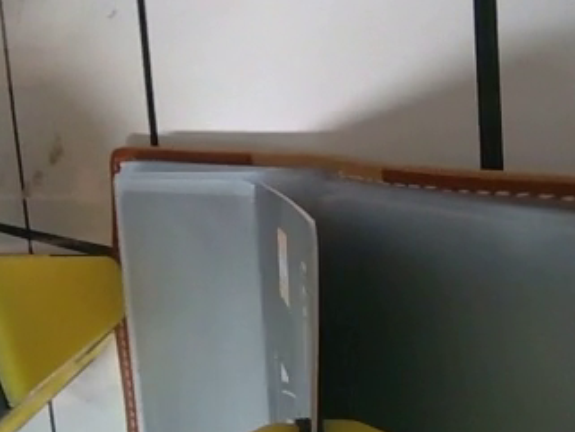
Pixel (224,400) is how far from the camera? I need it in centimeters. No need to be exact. 15
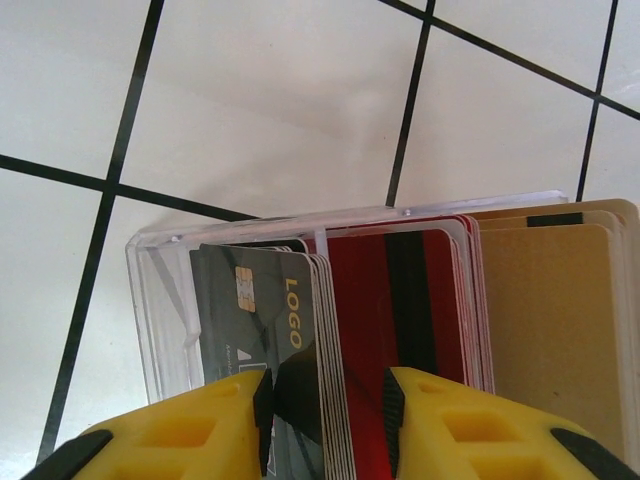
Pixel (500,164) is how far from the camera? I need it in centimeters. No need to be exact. 18
